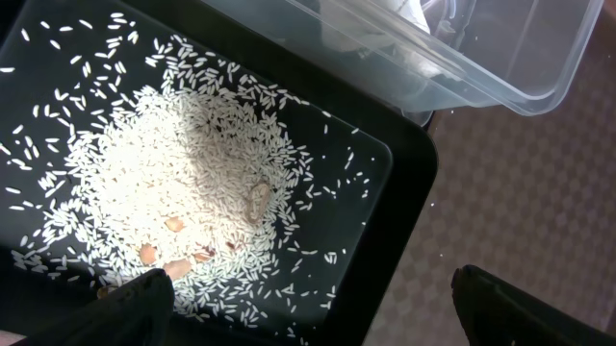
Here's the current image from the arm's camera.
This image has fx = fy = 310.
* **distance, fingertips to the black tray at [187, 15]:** 16.8 cm
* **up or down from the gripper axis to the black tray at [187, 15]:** up
